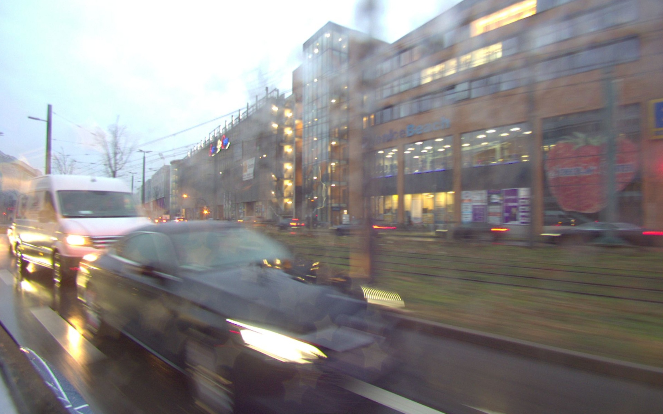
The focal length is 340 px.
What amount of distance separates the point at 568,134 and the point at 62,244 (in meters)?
35.4

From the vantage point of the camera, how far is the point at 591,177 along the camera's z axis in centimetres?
2897

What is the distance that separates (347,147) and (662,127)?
111 ft

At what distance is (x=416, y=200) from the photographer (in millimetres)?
41252

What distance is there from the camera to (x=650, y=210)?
2626 centimetres

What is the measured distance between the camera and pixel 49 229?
308 inches

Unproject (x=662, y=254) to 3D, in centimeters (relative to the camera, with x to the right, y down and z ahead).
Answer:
(1252, 177, 1286)

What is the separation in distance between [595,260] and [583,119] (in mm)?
27802

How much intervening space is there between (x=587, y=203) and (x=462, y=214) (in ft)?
35.5

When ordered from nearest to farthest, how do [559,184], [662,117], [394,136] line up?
[662,117] → [559,184] → [394,136]

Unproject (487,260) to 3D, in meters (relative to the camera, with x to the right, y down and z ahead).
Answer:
(5.90, 1.96, 12.62)

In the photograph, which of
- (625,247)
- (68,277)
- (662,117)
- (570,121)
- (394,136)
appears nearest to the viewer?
(68,277)

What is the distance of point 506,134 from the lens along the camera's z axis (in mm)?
37556

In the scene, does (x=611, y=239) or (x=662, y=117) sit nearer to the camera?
(x=611, y=239)

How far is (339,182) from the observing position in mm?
50397

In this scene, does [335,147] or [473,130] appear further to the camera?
[335,147]

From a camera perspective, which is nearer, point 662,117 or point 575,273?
point 575,273

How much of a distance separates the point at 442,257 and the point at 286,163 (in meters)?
49.4

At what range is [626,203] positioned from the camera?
27.4 metres

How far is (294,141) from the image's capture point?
202 feet

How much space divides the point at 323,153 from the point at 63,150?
34894 millimetres

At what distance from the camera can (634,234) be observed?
52.5ft

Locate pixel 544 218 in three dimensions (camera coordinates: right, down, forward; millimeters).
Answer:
(19922, 1105, 31447)
